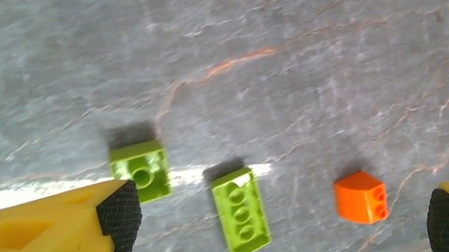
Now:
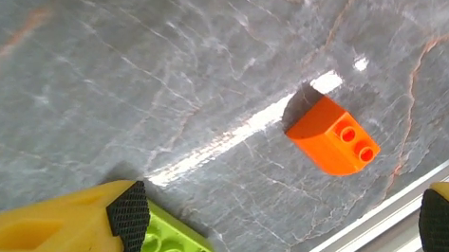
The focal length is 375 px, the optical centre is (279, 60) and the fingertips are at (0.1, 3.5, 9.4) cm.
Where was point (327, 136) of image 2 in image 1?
[369, 193]
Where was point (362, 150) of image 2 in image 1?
[381, 210]
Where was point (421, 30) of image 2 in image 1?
[418, 158]
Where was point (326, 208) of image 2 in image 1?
[327, 245]
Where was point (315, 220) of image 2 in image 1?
[318, 250]
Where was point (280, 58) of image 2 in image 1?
[353, 136]
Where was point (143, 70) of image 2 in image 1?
[293, 107]
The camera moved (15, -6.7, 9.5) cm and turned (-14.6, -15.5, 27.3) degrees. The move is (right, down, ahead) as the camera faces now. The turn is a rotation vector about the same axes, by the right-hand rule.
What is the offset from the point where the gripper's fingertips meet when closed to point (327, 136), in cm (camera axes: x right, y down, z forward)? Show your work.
Same point in image 1: (369, 193)
Lens distortion: small
With the camera's turn undone = (369, 193) rotated by (14.6, 15.5, -27.3) degrees = (512, 20)
Disparity in x = 512 − 327 = 185 px
Pixels from centre = 512 − 279 = 233 px
Depth = (focal length × move right − pixels from centre × move ahead) ÷ disparity = (375 × 15 − 233 × 9.5) ÷ 185 = (5625 − 2213.5) ÷ 185 = 3411.5 ÷ 185 = 18.4 cm
Right of the camera = (x − centre x) × depth ÷ focal length = (327 − 279) × 18.4 ÷ 375 = 2.4 cm
Down from the camera = (y − centre y) × depth ÷ focal length = (136 − 60) × 18.4 ÷ 375 = 3.7 cm
Offset = (right, down, depth) − fingertips = (2.4, 3.7, 18.4) − (0.1, 3.5, 9.4) = (2.3, 0.2, 9.0) cm
Between the fingers? no
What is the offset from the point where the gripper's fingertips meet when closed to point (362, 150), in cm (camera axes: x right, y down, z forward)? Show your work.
Same point in image 1: (381, 210)
Lens distortion: small
With the camera's turn undone = (381, 210) rotated by (14.6, 15.5, -27.3) degrees = (532, 31)
Disparity in x = 532 − 362 = 170 px
Pixels from centre = 532 − 279 = 253 px
Depth = (focal length × move right − pixels from centre × move ahead) ÷ disparity = (375 × 15 − 253 × 9.5) ÷ 170 = (5625 − 2403.5) ÷ 170 = 3221.5 ÷ 170 = 18.9 cm
Right of the camera = (x − centre x) × depth ÷ focal length = (362 − 279) × 18.9 ÷ 375 = 4.2 cm
Down from the camera = (y − centre y) × depth ÷ focal length = (150 − 60) × 18.9 ÷ 375 = 4.5 cm
Offset = (right, down, depth) − fingertips = (4.2, 4.5, 18.9) − (0.1, 3.5, 9.4) = (4.1, 1.0, 9.5) cm
Between the fingers? no
